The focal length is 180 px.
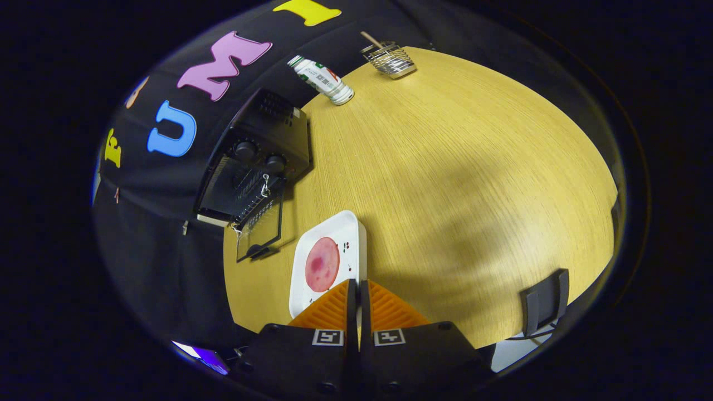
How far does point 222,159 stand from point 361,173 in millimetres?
254

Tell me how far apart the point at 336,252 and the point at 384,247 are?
0.191 feet

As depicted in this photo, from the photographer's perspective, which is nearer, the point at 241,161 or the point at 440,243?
the point at 440,243

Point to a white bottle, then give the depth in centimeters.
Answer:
(323, 81), 30.7 centimeters

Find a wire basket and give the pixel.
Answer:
(390, 58)

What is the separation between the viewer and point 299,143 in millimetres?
336

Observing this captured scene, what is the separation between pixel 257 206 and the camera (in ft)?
1.296

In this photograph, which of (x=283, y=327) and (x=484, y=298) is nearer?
(x=283, y=327)

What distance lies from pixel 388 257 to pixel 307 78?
43.3 centimetres

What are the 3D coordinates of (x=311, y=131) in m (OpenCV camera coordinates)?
(-0.135, -0.236, 0.438)

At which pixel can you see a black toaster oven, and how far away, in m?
(262, 161), 0.291 m

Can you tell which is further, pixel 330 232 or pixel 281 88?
pixel 281 88

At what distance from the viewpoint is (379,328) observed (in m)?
0.076

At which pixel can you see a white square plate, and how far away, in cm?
(348,228), 20.3 cm

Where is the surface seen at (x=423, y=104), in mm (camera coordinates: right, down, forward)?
(103, -196, 245)

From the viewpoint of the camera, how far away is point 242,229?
17.72 inches

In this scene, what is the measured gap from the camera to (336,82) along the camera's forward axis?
0.324 m

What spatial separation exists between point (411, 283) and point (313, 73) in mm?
469

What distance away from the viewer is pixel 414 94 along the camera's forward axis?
264mm

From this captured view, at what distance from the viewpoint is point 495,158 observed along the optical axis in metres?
0.162

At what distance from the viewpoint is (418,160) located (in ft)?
0.737

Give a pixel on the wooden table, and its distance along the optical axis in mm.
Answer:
[457,184], 184 mm
